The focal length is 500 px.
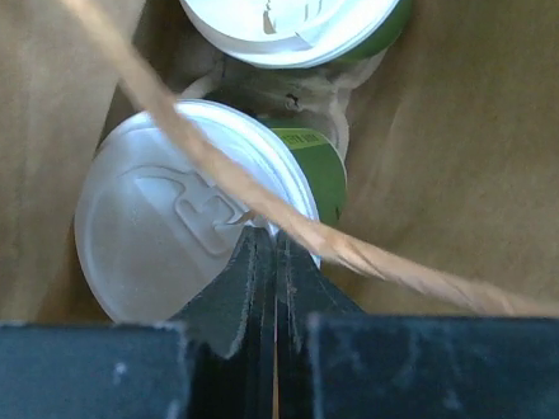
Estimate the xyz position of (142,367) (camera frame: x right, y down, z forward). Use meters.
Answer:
(-0.009, 0.010, 0.033)

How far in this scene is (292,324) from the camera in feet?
0.26

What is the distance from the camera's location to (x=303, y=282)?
10.0 cm

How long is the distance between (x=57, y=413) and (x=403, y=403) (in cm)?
2.1

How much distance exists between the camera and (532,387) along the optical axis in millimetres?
32

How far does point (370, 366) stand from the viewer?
3.3cm

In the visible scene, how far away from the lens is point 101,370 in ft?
0.11

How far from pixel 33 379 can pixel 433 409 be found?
0.083 feet

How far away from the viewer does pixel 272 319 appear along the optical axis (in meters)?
0.09

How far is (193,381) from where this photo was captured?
35 millimetres

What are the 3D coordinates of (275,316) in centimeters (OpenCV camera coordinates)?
(-0.1, 1.9, 8.8)

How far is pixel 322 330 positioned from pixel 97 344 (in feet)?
0.05

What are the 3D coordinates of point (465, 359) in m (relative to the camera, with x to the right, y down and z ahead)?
(0.012, 0.010, 0.033)

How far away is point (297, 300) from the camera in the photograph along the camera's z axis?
0.299 ft

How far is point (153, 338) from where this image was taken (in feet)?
0.11
